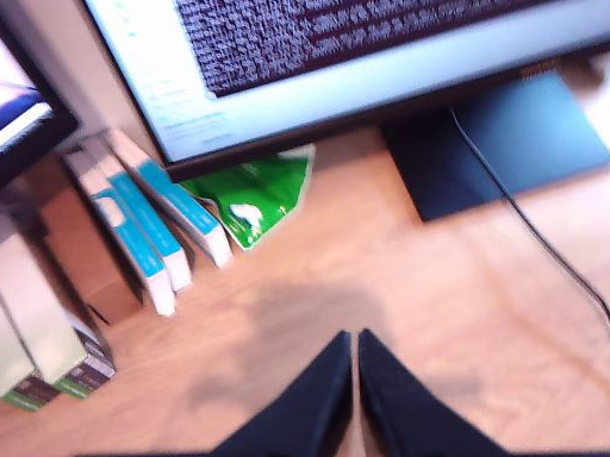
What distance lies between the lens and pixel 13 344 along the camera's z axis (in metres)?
0.40

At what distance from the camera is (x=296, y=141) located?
0.39 metres

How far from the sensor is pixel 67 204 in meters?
0.46

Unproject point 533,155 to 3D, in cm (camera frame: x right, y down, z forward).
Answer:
(20.9, -6.7, 48.3)

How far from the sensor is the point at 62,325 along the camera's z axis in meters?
0.41

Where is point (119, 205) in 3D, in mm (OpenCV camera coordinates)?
(-152, -19, 456)

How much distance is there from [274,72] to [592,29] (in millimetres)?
232

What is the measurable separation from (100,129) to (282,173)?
16.5 centimetres

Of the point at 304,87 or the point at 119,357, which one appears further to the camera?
the point at 119,357

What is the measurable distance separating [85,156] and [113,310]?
0.467ft

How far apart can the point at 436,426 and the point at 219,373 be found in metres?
0.36

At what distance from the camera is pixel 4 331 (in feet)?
1.34

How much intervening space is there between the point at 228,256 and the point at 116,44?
8.33 inches

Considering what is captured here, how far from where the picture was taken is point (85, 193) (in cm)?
47.5

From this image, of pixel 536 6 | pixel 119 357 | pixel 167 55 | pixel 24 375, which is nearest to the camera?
pixel 167 55

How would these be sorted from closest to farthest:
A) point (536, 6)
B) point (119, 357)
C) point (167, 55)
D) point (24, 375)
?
point (167, 55), point (536, 6), point (24, 375), point (119, 357)

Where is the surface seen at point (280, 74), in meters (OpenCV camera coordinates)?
(-0.015, -0.097, 0.341)

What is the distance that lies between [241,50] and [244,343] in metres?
0.23

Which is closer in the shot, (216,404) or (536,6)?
(536,6)

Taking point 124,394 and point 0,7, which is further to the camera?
point 124,394

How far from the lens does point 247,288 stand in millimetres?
461

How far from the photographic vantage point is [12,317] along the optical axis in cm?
41.5

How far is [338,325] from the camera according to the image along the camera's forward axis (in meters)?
0.43
